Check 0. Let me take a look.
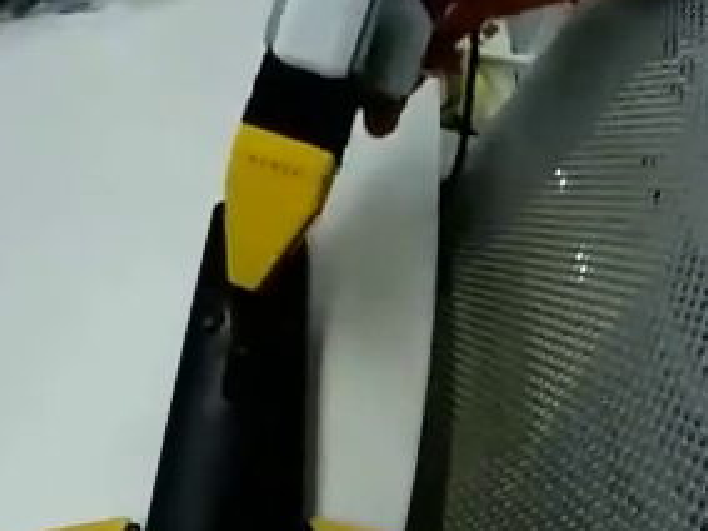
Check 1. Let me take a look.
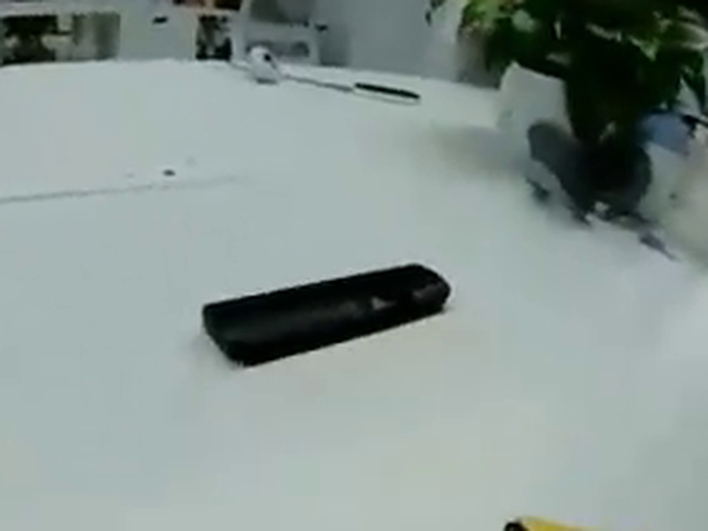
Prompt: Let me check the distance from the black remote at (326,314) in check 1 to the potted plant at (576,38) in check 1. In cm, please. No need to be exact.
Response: It comes to 51 cm.

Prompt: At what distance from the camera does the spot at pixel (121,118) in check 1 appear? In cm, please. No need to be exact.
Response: 55 cm from the camera.

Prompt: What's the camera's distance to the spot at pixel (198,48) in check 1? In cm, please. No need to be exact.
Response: I'd estimate 235 cm.

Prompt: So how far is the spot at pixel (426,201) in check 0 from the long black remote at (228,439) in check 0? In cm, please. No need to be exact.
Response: Roughly 16 cm in a straight line.

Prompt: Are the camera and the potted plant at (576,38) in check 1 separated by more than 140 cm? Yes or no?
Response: No

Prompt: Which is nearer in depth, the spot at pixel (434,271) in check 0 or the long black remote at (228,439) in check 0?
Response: The long black remote at (228,439) in check 0, by the look of it.

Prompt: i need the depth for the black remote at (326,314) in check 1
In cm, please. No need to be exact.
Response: About 28 cm.

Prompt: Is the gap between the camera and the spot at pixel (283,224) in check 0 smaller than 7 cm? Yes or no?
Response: No

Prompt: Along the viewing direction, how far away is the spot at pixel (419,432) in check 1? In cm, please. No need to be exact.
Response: 24 cm or so.

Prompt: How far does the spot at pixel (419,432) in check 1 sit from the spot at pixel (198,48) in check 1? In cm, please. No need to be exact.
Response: Roughly 251 cm in a straight line.

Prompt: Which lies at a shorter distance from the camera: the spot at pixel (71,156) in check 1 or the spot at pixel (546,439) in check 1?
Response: The spot at pixel (546,439) in check 1.

